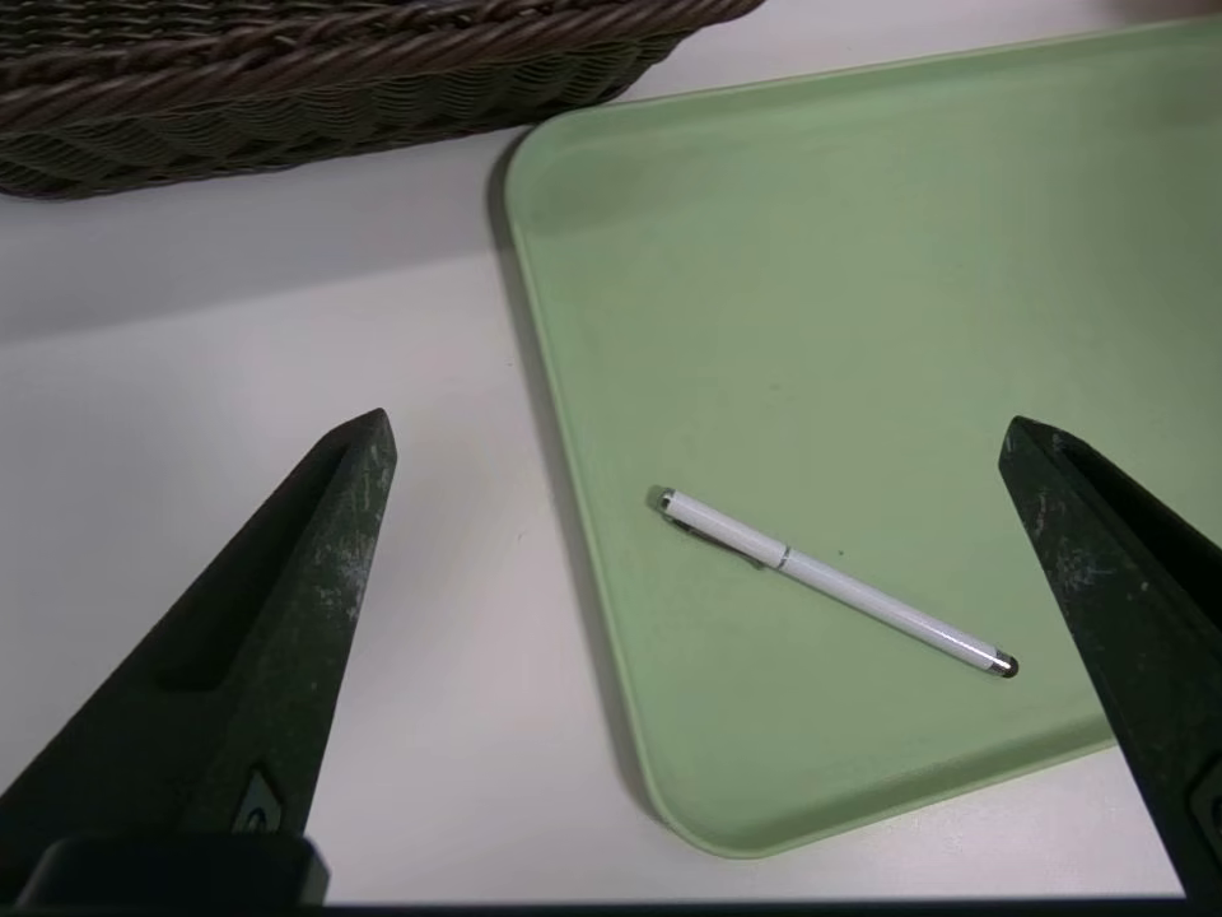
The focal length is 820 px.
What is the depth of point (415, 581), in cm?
27.6
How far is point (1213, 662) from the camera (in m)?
0.079
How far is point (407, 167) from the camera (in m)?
0.306
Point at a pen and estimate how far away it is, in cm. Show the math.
Position in the image: (834, 582)
Opposite edges: (655, 497), (1016, 674)
Size in the image = sqrt((1016 - 655)^2 + (674 - 497)^2) = 402 px
Actual size ≈ 14.0 cm
Distance = focal length * actual size / size in the image = 820 * 14.0 / 402 = 28.6 cm
